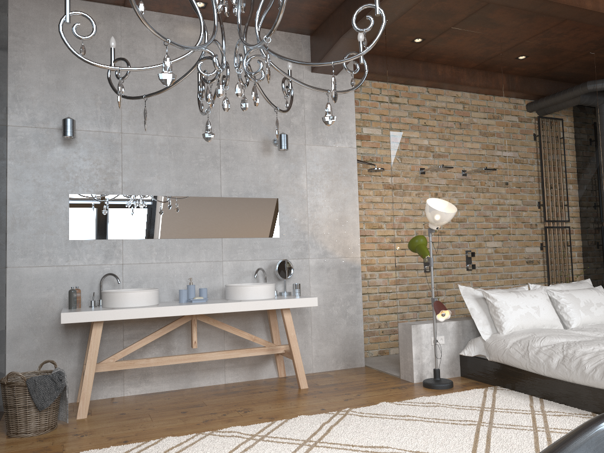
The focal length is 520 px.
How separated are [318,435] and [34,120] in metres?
3.30

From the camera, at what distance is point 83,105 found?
4.41 meters

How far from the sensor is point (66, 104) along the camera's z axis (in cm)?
436

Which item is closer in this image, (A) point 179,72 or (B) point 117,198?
(B) point 117,198

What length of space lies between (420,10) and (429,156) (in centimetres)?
134

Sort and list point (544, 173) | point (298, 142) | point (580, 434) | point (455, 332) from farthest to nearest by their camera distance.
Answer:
point (544, 173)
point (298, 142)
point (455, 332)
point (580, 434)

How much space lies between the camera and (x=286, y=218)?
5059mm

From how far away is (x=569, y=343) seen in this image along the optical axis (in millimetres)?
3929

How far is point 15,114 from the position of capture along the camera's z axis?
420 cm

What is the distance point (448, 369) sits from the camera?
466cm

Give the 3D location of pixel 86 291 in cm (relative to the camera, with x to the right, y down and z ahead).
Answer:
(-178, 53, 432)

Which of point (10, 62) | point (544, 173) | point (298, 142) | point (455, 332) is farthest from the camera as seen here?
point (544, 173)

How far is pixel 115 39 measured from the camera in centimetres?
456

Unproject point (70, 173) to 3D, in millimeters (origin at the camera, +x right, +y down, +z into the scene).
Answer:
(-1919, -442, 4336)

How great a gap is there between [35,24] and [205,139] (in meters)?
2.42

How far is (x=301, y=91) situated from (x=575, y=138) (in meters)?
3.12

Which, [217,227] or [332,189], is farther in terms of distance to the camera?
[332,189]

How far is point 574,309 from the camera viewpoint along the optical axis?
15.7ft

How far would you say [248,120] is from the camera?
4.98 metres

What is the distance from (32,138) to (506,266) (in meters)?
4.51

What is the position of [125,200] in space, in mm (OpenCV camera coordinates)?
(-1509, -220, 4482)

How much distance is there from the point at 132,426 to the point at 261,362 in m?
1.54
